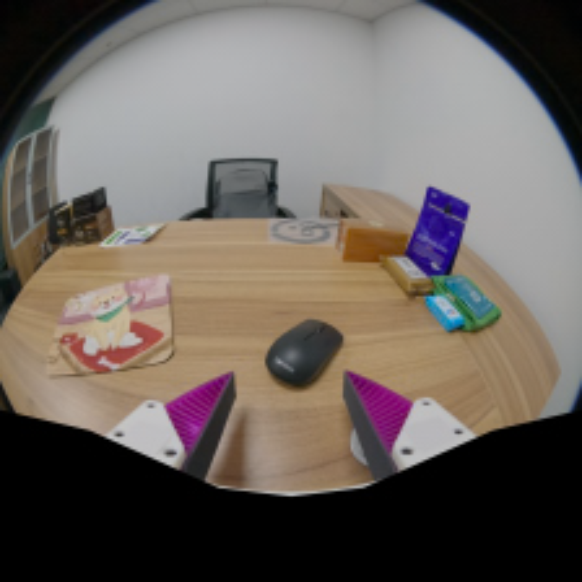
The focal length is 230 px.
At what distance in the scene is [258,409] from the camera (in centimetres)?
20.7

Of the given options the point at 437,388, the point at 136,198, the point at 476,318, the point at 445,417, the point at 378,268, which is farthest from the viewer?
the point at 136,198

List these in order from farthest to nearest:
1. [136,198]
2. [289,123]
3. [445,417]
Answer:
[136,198] → [289,123] → [445,417]

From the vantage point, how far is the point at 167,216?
1.659 meters

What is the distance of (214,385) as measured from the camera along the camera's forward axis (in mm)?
134

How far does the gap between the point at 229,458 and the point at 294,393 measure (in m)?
0.100

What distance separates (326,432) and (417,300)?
30.3cm

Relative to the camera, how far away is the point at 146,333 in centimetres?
26.6

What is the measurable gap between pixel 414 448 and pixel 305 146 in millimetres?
1804

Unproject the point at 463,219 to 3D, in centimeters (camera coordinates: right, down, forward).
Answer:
(35.9, -14.7, 35.3)

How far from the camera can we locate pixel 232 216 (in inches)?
43.94

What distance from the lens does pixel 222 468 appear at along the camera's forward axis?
0.148 meters

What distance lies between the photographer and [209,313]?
31.6cm

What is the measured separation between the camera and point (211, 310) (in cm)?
32.1

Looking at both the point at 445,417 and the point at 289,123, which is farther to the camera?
the point at 289,123

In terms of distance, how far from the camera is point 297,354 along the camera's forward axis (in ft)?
0.761

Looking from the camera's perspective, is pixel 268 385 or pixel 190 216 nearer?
pixel 268 385

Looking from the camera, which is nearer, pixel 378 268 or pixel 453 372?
pixel 453 372

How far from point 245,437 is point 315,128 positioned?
1.816 meters

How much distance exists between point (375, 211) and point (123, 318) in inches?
36.27

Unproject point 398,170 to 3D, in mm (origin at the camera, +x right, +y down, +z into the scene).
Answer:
(688, -768, 1191)

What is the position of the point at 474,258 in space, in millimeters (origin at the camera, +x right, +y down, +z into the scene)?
(649, -112, 603)

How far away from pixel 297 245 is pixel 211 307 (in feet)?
0.877
